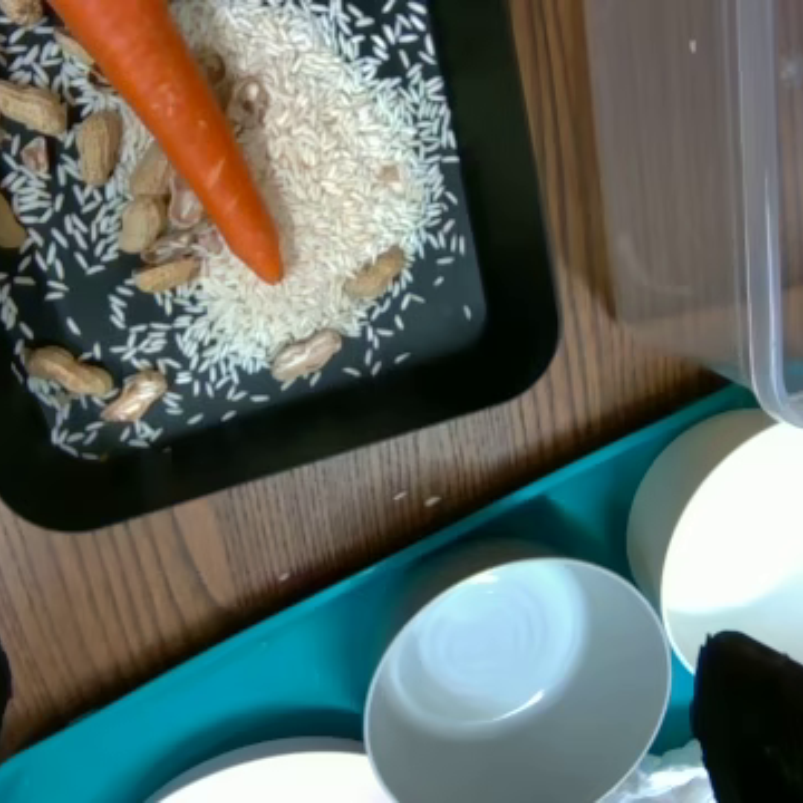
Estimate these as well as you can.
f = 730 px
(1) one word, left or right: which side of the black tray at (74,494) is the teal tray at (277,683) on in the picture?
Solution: right
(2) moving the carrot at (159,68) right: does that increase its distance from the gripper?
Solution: Nope.
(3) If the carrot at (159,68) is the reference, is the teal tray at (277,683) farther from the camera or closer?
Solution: farther
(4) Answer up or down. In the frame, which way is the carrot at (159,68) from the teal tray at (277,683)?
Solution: up
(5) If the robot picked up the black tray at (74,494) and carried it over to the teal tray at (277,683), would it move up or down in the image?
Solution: down
